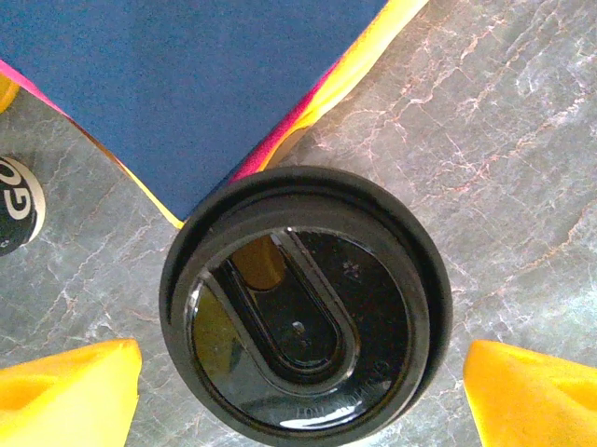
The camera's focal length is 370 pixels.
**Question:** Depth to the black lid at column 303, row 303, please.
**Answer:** It's roughly 9.8 centimeters from the lens.

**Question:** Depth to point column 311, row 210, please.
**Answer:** It's roughly 9.4 centimeters from the lens.

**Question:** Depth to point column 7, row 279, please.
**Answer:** It's roughly 24.1 centimeters from the lens.

